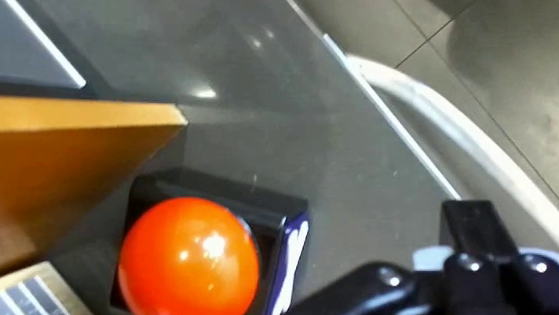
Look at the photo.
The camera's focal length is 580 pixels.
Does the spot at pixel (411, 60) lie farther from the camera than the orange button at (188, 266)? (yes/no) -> Yes.
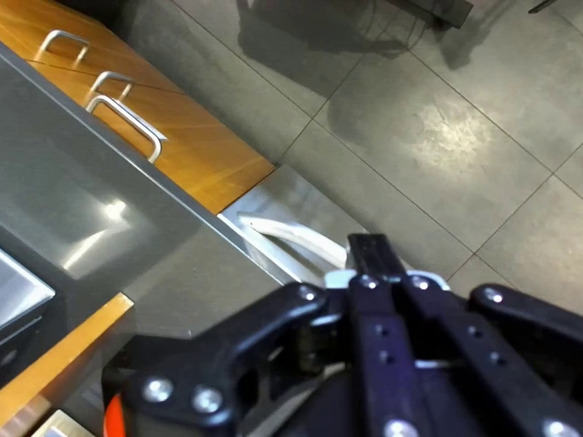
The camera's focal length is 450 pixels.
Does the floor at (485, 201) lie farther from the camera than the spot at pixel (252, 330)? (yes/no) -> Yes.
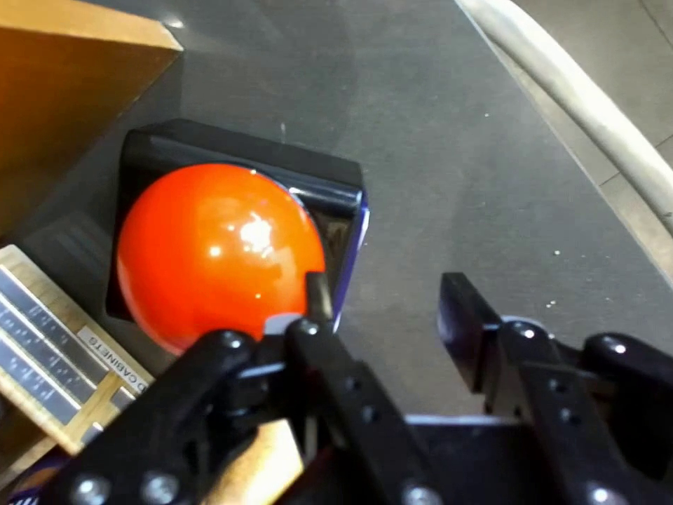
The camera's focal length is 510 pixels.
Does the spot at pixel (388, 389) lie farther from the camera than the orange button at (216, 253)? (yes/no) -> Yes.
